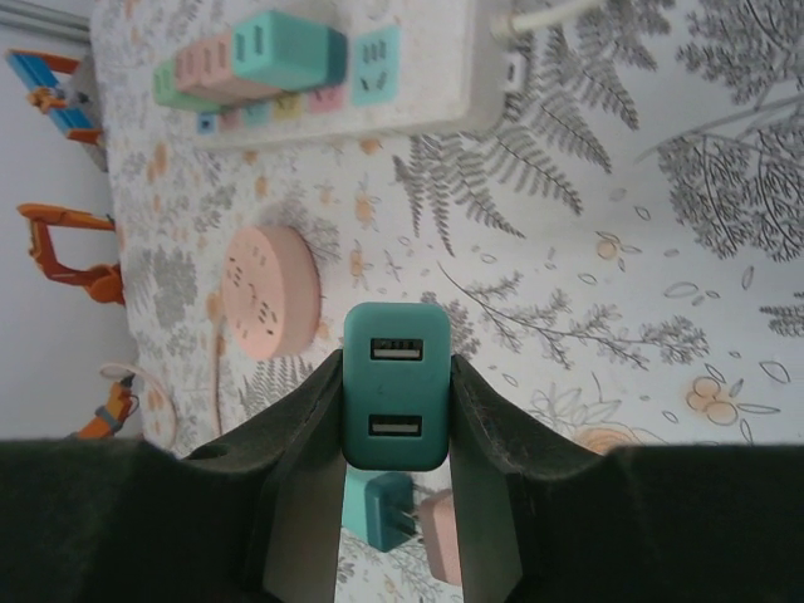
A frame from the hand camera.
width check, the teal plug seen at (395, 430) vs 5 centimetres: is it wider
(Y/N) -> N.
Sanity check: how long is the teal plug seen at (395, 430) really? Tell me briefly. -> 4.0 centimetres end to end.
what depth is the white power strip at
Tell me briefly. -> It's 21.7 centimetres away.
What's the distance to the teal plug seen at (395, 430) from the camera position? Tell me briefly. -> Estimated at 11.8 centimetres.
